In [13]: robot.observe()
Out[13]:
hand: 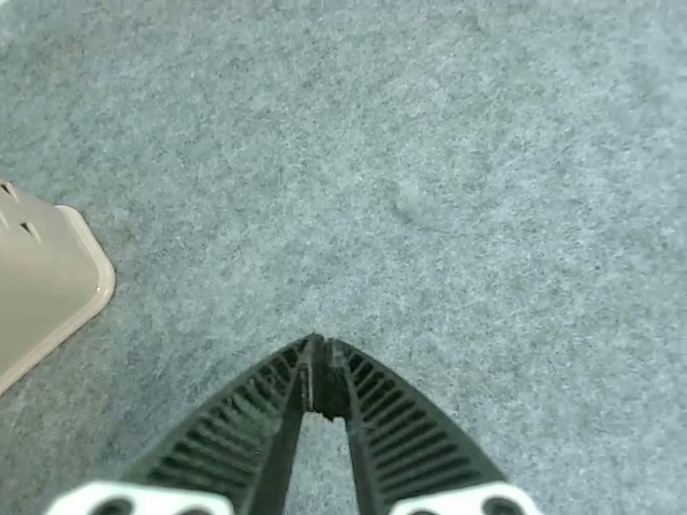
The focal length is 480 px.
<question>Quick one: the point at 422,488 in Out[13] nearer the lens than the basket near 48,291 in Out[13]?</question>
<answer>yes</answer>
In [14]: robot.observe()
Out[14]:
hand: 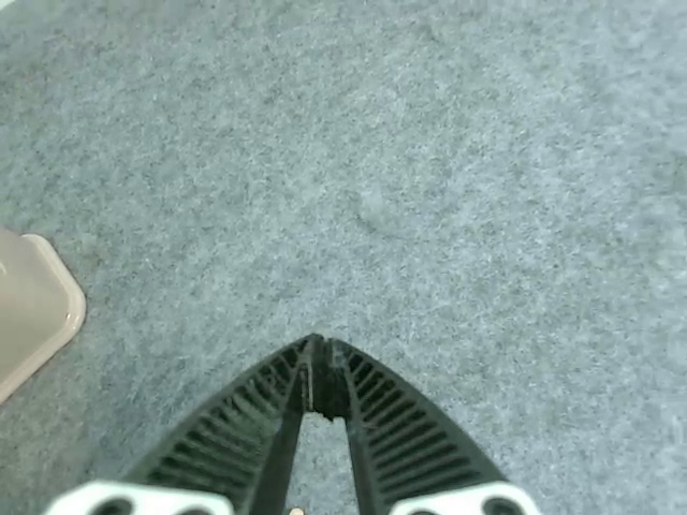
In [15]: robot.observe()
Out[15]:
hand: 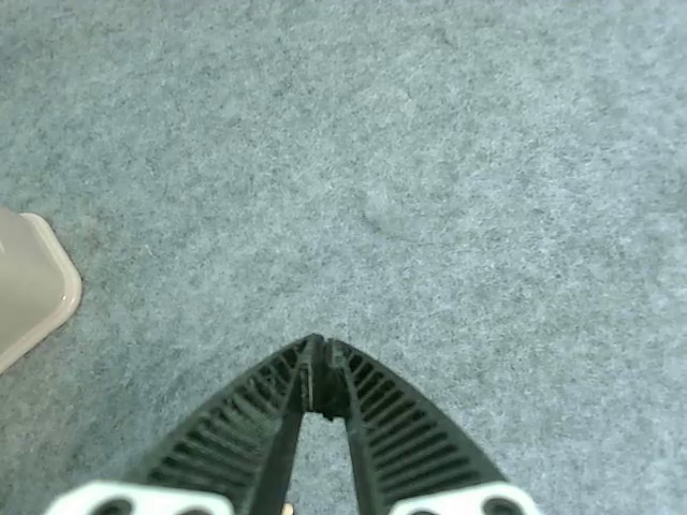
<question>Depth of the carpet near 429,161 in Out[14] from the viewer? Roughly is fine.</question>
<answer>About 0.23 m from the camera.</answer>
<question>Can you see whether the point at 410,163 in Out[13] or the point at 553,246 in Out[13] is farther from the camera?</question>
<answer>I think the point at 410,163 in Out[13].</answer>
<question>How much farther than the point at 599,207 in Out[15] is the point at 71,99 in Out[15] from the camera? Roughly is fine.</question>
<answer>0.08 m farther.</answer>
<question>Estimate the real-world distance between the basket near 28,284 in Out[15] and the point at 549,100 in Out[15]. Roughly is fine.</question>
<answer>Around 0.25 m.</answer>
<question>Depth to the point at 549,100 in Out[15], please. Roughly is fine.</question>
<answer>Depth: 0.23 m.</answer>
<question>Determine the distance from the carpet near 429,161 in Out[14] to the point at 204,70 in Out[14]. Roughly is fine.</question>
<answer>Approximately 0.15 m.</answer>
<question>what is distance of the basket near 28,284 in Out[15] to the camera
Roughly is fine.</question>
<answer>It's roughly 0.22 m from the lens.</answer>
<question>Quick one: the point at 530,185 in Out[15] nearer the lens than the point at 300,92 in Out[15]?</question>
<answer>yes</answer>
